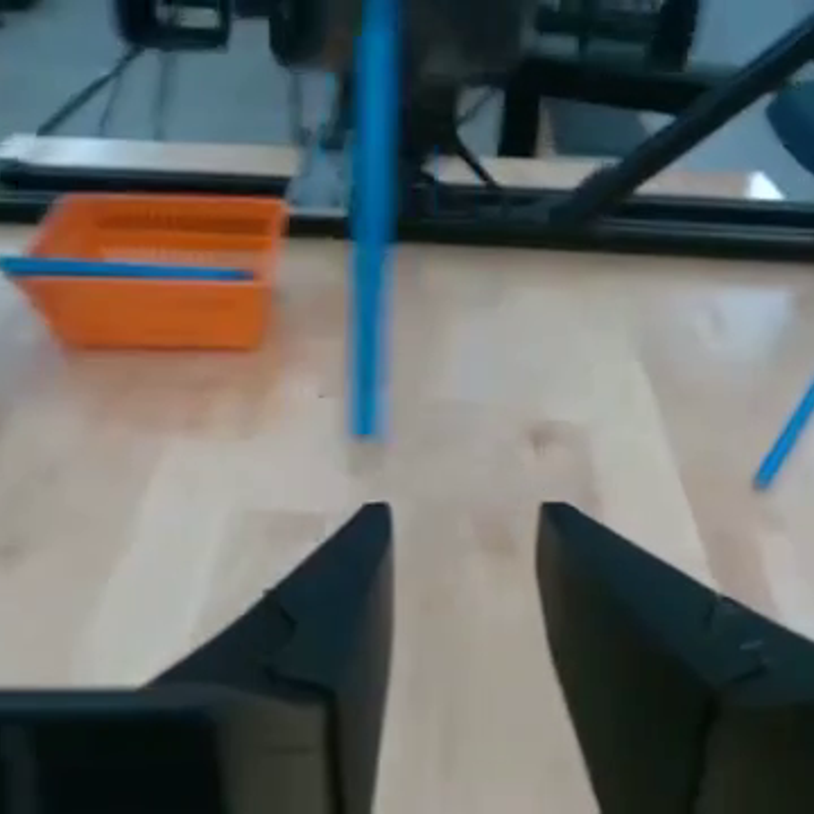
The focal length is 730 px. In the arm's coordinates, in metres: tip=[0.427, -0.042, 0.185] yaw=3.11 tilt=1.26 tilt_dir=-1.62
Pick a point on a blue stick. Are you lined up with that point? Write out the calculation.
Blue stick: at (801, 414)
Where the gripper would land if lowered straight down: below the picture
Error right in the picture ≈ 0.235 m
Error up in the picture ≈ 0.269 m
Picture right, in the arm's axes = (cos(yaw), sin(yaw)) = (cos(3.11), sin(3.11)) = (-1.000, 0.032)
Picture up, in the arm's axes = (-sin(yaw), cos(yaw)) = (-0.032, -1.000)
Move = error right · picture right + error up · picture up = 0.235 · (-1.000, 0.032) + 0.269 · (-0.032, -1.000) = (-0.244, -0.261) m
Target = tip + move = (0.427, -0.042) + (-0.244, -0.261) = (0.183, -0.303) m
Length of the move = √((-0.244)² + (-0.261)²) = 0.357 m
Lined up (within 0.02 m)? 0.357 ≥ 0.02, so no
